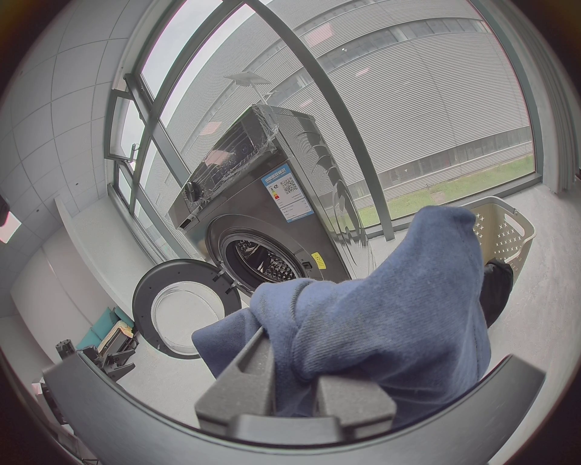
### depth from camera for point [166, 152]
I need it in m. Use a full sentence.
Point [166, 152] is at a depth of 1.227 m.

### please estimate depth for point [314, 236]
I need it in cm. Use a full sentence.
Point [314, 236] appears at a camera distance of 33.8 cm.

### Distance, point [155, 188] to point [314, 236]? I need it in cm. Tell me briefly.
Straight-line distance, point [155, 188] to point [314, 236]: 254.7 cm.

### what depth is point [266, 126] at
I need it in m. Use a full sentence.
The depth of point [266, 126] is 0.241 m.

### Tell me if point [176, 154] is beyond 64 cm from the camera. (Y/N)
Y.

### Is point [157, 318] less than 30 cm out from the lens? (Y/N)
N.

